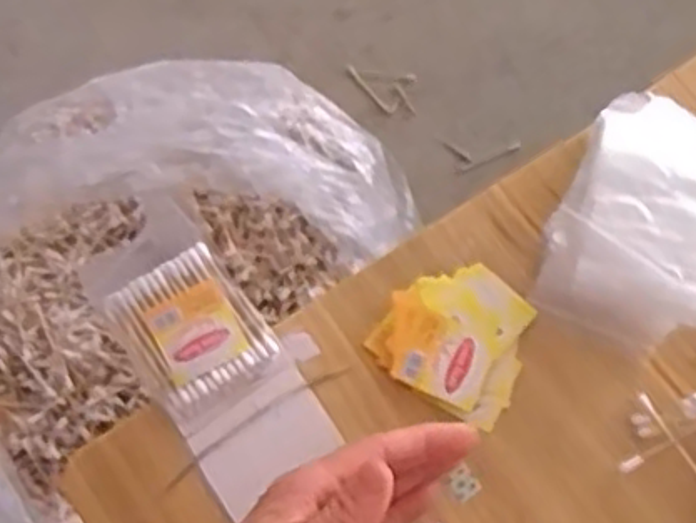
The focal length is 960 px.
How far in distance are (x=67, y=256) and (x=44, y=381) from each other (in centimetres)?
11.3

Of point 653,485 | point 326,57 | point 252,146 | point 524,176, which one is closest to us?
point 653,485

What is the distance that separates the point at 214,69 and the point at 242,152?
21.2cm

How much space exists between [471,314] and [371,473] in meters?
0.117

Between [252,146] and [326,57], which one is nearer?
[252,146]

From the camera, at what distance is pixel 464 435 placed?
409 mm

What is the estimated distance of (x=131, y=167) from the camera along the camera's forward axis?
0.825 m

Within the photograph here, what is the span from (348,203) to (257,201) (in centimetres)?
8.3

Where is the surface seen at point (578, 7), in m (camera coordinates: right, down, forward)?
(0.271, -0.298, 1.117)

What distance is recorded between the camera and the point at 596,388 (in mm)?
450

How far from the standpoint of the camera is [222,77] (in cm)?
97.0

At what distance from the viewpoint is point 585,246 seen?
44.5 cm

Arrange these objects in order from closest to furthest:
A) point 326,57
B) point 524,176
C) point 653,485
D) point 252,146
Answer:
point 653,485 → point 524,176 → point 252,146 → point 326,57

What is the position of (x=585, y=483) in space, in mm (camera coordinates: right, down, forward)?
(108, 101, 437)

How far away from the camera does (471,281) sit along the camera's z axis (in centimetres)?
46.5

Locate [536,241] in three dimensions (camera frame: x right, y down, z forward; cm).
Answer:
(9.4, -1.0, 47.6)

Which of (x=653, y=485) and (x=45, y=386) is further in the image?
(x=45, y=386)

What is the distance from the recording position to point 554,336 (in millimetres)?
457

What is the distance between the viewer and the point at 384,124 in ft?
3.524

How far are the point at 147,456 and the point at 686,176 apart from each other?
0.923 ft

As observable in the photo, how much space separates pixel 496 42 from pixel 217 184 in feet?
1.389

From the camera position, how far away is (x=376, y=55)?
108.3cm
